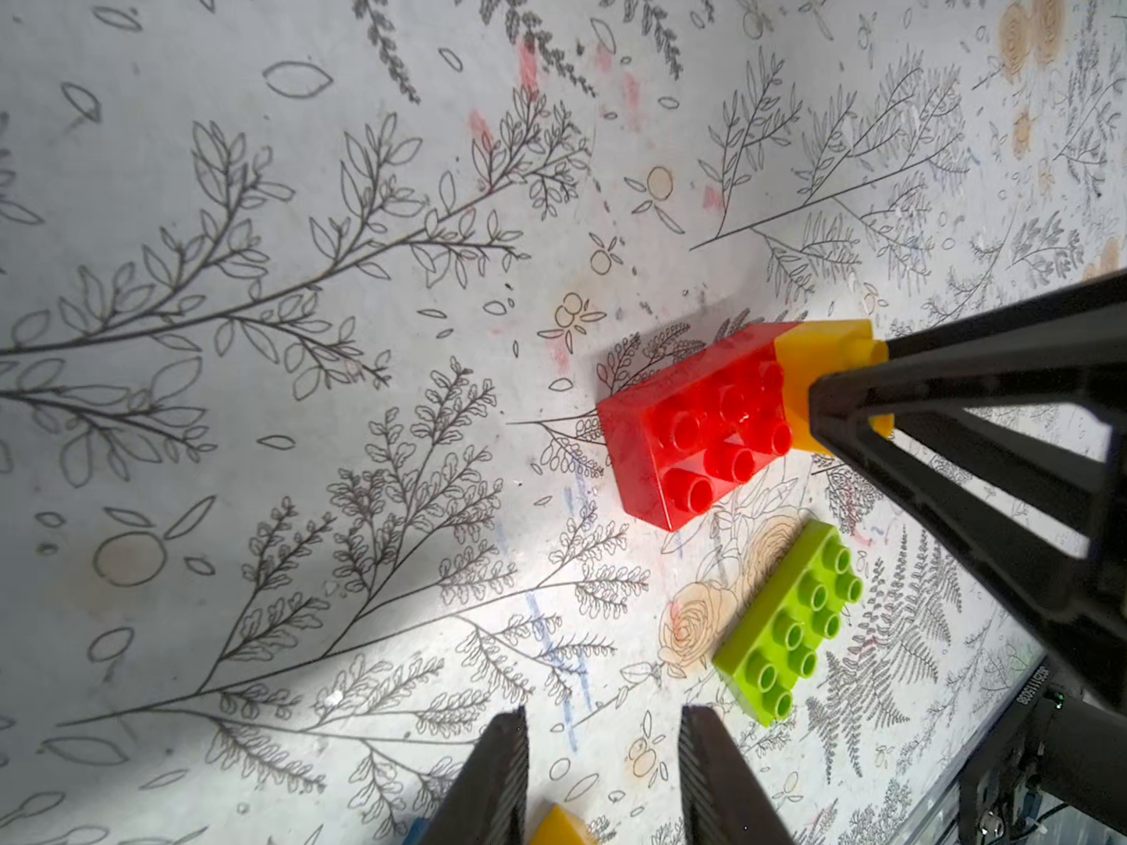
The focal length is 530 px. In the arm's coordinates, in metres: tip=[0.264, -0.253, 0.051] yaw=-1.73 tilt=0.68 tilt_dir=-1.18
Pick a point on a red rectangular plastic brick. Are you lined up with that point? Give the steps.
Red rectangular plastic brick: pixel (693, 427)
Spot straight below the gripper: (500, 633)
Gap right in the picture ~ 0.041 m
Gap up in the picture ~ 0.047 m
Picture right, in the arm's axes = (cos(yaw), sin(yaw)) = (cos(-1.73), sin(-1.73)) = (-0.159, -0.987)
Picture up, in the arm's axes = (-sin(yaw), cos(yaw)) = (0.987, -0.159)
Move = gap right * picture right + gap up * picture up = 0.041 * (-0.159, -0.987) + 0.047 * (0.987, -0.159) = (0.040, -0.048) m
Goal = tip + move = (0.264, -0.253) + (0.040, -0.048) = (0.304, -0.301) m
Length of the move = sqrt(0.040**2 + (-0.048)**2) = 0.062 m
Lined up (within 0.02 m)? 0.062 >= 0.02, so no
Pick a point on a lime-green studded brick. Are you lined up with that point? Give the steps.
Lime-green studded brick: pixel (792, 619)
Spot straight below the gripper: (500, 633)
Gap right in the picture ~ 0.099 m
Gap up in the picture ~ -0.019 m, ignoring height (the point only appears above the landing spot because of the viewpoint)
Picture right, in the arm's axes = (cos(yaw), sin(yaw)) = (cos(-1.73), sin(-1.73)) = (-0.159, -0.987)
Picture up, in the arm's axes = (-sin(yaw), cos(yaw)) = (0.987, -0.159)
Move = gap right * picture right + gap up * picture up = 0.099 * (-0.159, -0.987) + (-0.019) * (0.987, -0.159) = (-0.034, -0.095) m
Goal = tip + move = (0.264, -0.253) + (-0.034, -0.095) = (0.230, -0.348) m
Length of the move = sqrt((-0.034)**2 + (-0.095)**2) = 0.101 m
Lined up (within 0.02 m)? 0.101 >= 0.02, so no
